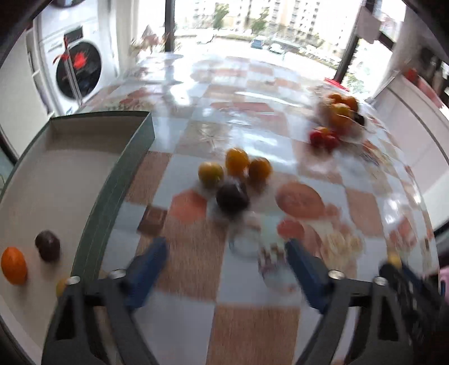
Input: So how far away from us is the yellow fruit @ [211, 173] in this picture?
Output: Approximately 14.2 cm.
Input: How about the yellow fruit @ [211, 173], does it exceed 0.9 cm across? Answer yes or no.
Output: yes
